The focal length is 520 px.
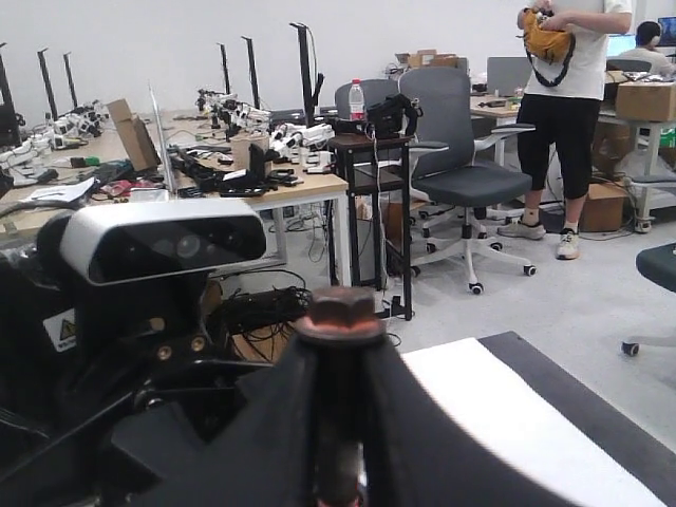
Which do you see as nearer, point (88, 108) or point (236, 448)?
point (236, 448)

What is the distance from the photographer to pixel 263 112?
287.1 centimetres

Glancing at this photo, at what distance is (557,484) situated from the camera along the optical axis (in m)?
0.569

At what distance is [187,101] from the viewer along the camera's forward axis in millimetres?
4203

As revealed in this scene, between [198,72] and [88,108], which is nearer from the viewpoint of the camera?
[88,108]

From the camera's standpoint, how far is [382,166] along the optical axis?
7.554 ft

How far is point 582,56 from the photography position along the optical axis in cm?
256.5

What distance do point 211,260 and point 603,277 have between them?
9.197 ft

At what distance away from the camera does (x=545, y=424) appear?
0.657 metres

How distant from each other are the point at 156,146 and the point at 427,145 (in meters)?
1.220

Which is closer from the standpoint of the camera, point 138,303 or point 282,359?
point 282,359

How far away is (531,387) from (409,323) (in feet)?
5.310

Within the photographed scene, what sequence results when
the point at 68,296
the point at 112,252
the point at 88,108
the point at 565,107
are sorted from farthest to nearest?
the point at 88,108 → the point at 565,107 → the point at 68,296 → the point at 112,252

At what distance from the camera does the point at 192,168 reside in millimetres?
2029

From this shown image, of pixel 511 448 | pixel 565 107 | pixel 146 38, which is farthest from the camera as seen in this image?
pixel 146 38

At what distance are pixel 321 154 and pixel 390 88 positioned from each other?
94.4 centimetres

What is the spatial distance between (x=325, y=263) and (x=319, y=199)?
121.2 cm

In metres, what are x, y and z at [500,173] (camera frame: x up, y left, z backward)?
(0.293, -0.844, -2.714)

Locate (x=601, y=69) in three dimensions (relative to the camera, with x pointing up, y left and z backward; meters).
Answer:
(0.797, -1.306, -2.599)

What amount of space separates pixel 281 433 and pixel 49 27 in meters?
4.452

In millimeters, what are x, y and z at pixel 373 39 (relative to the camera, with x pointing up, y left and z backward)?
(1659, -308, -4546)

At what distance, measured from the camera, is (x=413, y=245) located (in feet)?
10.290

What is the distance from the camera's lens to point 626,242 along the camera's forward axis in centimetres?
303.0
